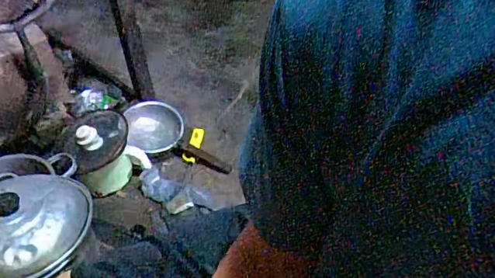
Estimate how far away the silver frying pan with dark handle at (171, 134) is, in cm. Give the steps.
Edges: (127, 142), (229, 165)
Actual size ≈ 32.1 cm
Size in the image = √((229 - 127)² + (165 - 142)²) = 105 px
Focal length ≈ 430 px
Distance = focal length · actual size / size in the image = 430 · 32.1 / 105 = 131.5 cm
